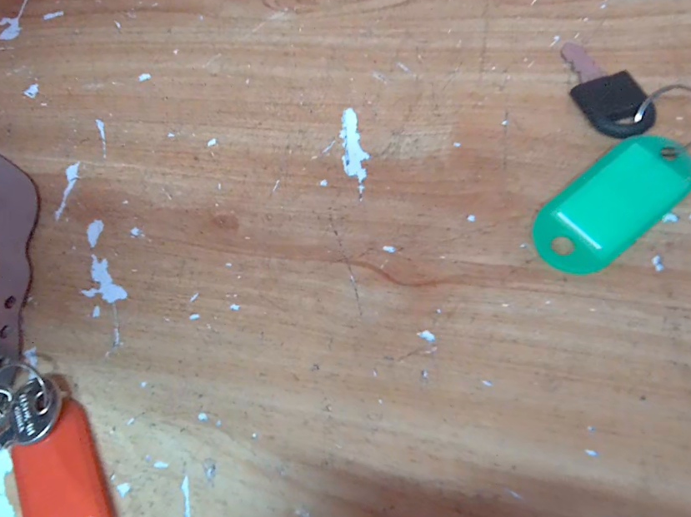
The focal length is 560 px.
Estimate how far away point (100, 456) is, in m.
0.155
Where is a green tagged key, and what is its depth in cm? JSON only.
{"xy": [638, 180], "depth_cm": 15.4}
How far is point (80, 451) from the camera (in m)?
0.154
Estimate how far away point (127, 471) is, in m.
0.152
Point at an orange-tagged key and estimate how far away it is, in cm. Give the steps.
Position in the image: (67, 513)
Opposite edges: (20, 504), (104, 484)
Apparent size = √((104 - 20)² + (504 - 484)²) = 86 px
True size ≈ 2.4 cm
Depth = focal length × true size / apparent size = 560 × 2.4 / 86 = 15.6 cm
